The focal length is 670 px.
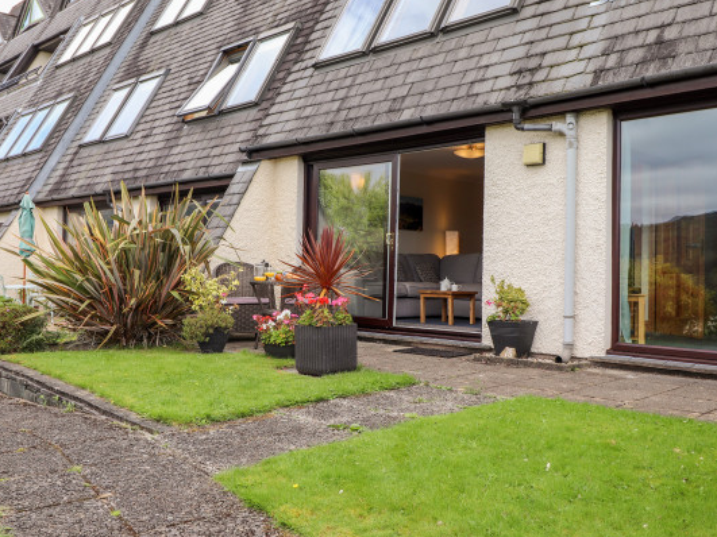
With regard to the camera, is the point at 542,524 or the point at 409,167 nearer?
the point at 542,524

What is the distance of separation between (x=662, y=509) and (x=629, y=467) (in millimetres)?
444

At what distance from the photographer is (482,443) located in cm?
337

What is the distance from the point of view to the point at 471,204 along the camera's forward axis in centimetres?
1391

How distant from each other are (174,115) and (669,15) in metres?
8.39

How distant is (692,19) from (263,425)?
4892 millimetres

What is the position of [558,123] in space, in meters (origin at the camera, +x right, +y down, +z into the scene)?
(1.88, -1.37, 6.29)

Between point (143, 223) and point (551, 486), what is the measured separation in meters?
5.59

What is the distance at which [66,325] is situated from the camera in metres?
7.48

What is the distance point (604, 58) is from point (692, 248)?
6.19 feet

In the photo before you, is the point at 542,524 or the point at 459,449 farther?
the point at 459,449

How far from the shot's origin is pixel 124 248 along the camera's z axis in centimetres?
709

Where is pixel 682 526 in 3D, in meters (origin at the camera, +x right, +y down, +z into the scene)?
(1.16, 0.93, 2.37)

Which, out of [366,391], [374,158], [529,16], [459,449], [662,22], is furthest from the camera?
[374,158]

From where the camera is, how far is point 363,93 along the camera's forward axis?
8.30 m

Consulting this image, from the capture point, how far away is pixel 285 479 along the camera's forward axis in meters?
2.94

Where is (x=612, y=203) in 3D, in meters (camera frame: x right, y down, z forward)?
(2.34, -0.60, 6.13)

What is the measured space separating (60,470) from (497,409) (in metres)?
2.48

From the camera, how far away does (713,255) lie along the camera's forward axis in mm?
5580

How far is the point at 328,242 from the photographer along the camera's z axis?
6040mm

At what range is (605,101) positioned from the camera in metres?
5.91

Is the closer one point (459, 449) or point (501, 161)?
point (459, 449)

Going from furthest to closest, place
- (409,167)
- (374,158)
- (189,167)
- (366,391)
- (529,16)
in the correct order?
(409,167) → (189,167) → (374,158) → (529,16) → (366,391)
